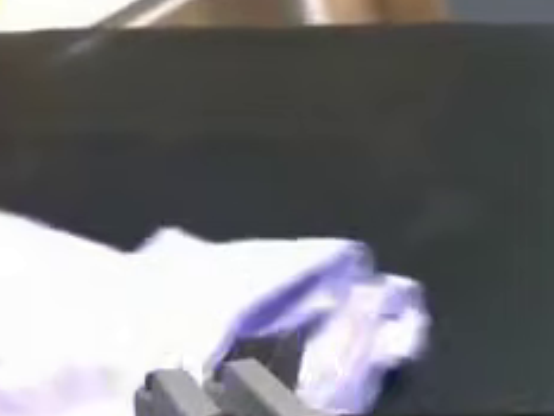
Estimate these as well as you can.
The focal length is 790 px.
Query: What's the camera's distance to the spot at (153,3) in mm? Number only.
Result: 964
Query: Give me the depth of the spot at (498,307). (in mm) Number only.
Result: 341
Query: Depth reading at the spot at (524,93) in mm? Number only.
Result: 497
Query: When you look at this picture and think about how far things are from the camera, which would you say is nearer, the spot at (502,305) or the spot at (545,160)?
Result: spot at (502,305)
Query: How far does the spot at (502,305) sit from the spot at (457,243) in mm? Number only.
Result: 53
